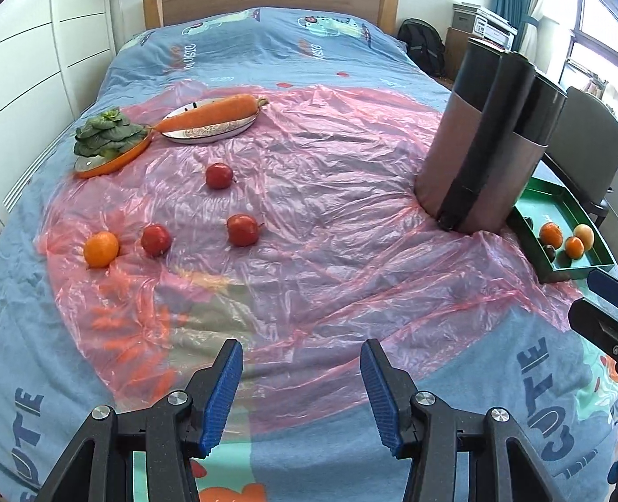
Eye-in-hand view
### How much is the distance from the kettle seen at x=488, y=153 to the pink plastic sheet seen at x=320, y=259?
around 189 millimetres

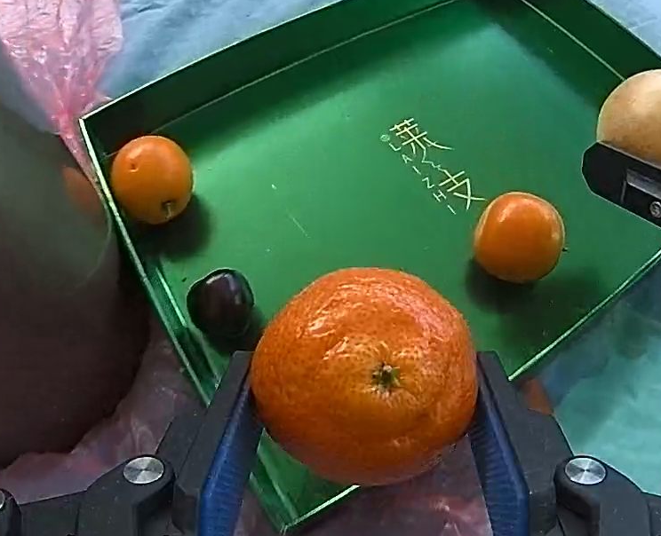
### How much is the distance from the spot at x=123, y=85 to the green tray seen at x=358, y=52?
around 142 millimetres

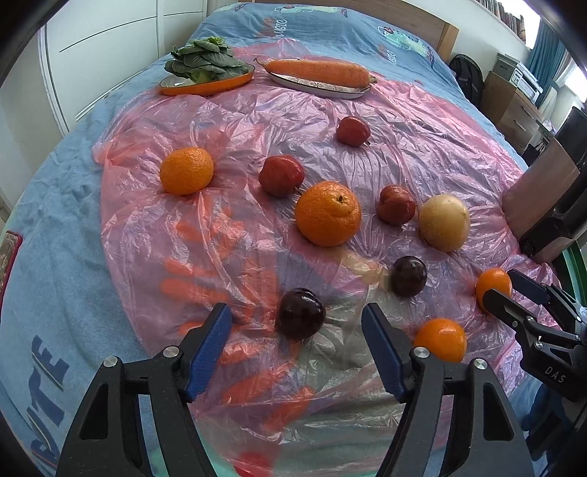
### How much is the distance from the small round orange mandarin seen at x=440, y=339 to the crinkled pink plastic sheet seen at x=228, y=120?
around 261 millimetres

